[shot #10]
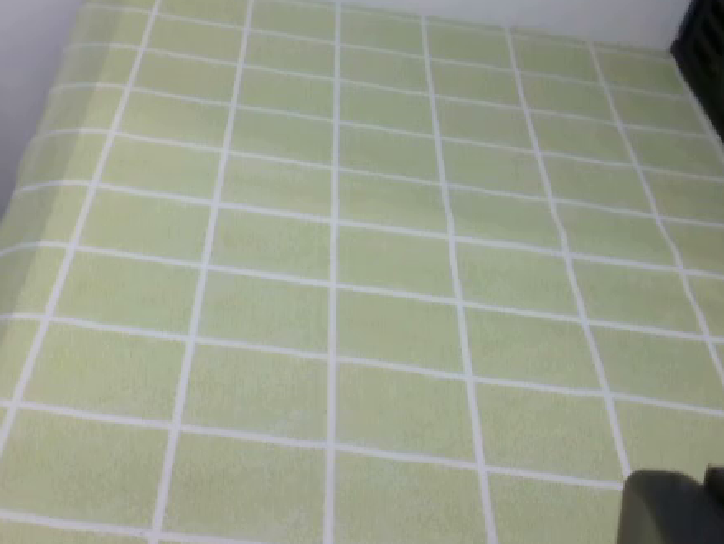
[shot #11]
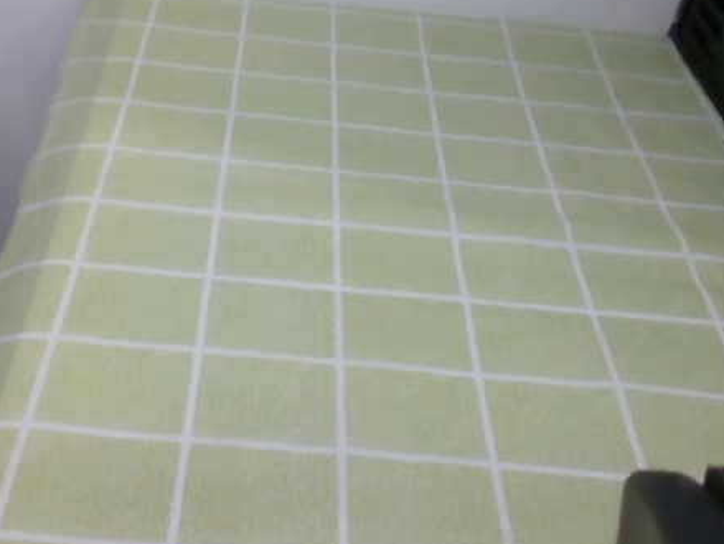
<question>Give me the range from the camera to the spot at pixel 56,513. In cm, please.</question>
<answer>28.1</answer>
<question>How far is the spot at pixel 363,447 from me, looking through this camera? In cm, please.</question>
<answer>31.7</answer>
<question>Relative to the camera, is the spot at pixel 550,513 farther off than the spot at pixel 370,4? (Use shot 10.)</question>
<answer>no</answer>
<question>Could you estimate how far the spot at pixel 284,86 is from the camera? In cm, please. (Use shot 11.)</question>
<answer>50.0</answer>
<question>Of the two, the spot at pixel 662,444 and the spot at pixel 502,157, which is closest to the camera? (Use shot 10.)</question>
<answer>spot at pixel 662,444</answer>
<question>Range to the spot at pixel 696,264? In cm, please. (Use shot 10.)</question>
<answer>43.6</answer>
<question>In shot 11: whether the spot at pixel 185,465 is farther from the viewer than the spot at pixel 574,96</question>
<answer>no</answer>
